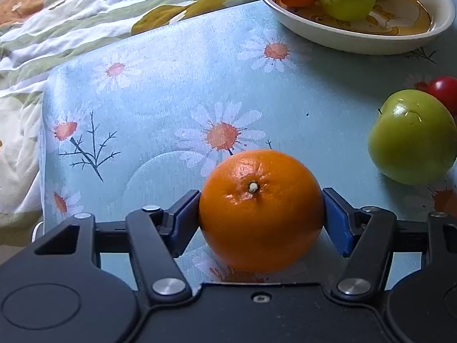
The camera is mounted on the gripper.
If tape were laid horizontally from the left edge of the picture, which would it reach using less tape, the orange at (260,204) or the green apple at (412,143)?

the orange

If this photo were rotated 180 degrees, would the green apple end up left of centre?

yes

